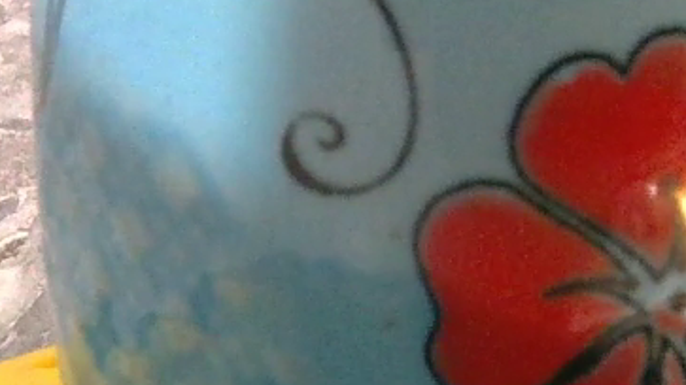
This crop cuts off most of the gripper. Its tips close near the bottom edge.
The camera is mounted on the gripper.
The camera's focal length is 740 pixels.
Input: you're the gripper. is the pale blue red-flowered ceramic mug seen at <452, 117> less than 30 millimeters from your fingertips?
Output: no
